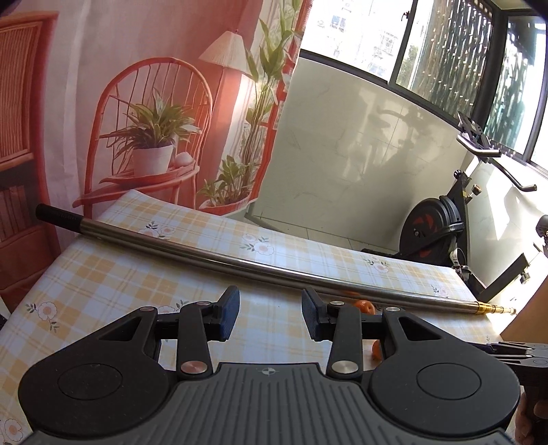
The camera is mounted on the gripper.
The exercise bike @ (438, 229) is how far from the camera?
1134 millimetres
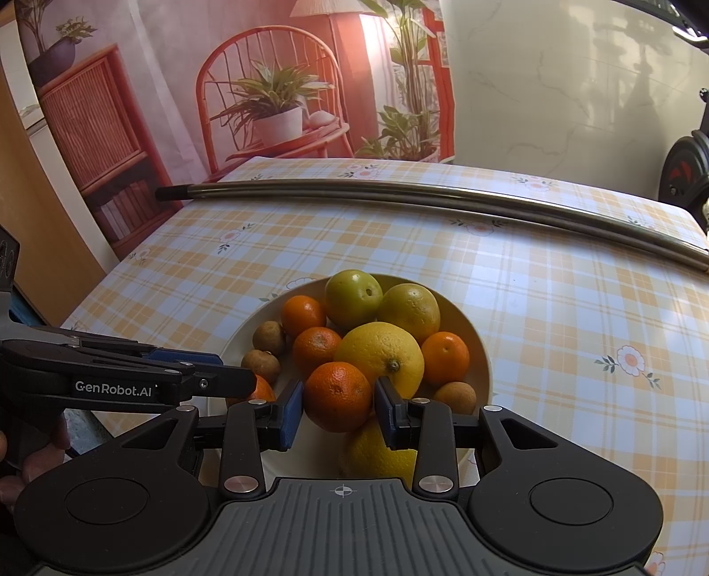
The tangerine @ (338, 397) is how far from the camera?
134 millimetres
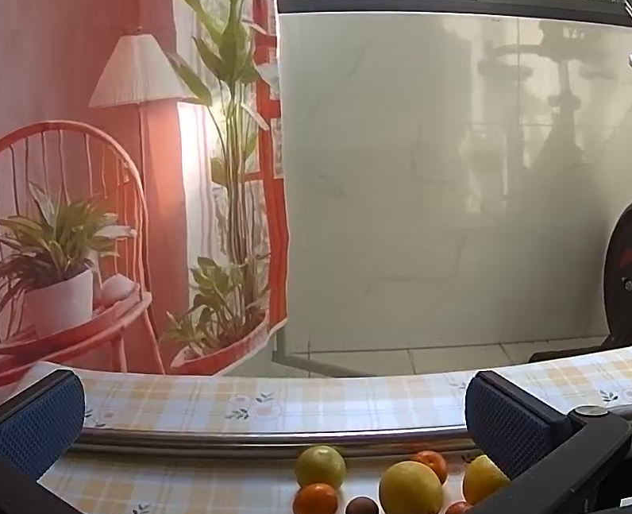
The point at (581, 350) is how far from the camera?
1688 millimetres
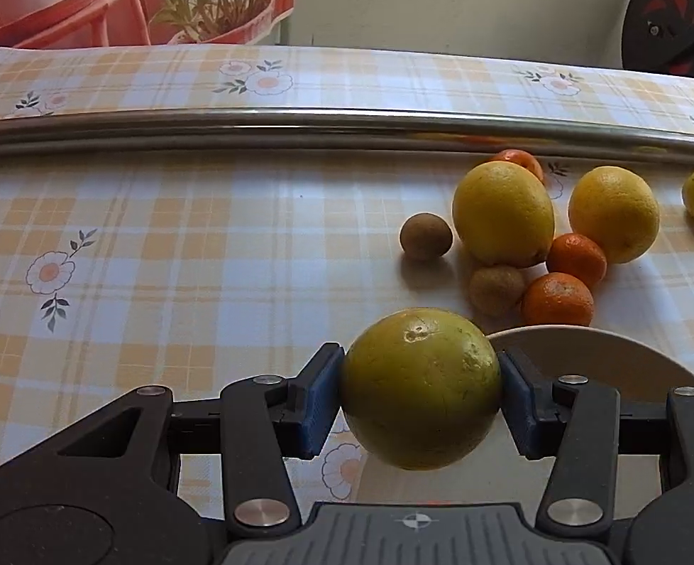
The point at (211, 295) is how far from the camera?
272 millimetres
